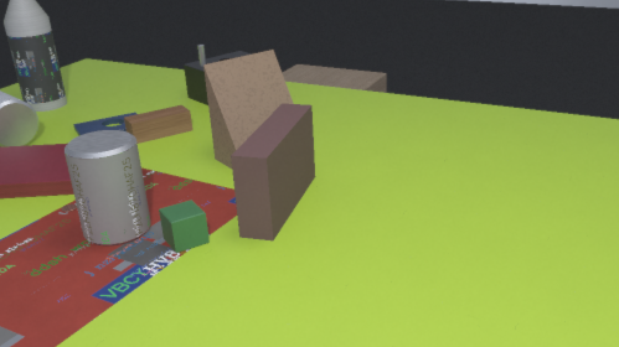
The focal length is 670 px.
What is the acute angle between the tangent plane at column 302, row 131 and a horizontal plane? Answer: 90°
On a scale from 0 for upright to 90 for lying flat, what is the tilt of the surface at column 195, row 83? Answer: 0°
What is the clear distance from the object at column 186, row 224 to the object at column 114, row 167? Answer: 2.4 cm
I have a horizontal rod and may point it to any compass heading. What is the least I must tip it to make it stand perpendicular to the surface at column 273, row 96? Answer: 32°
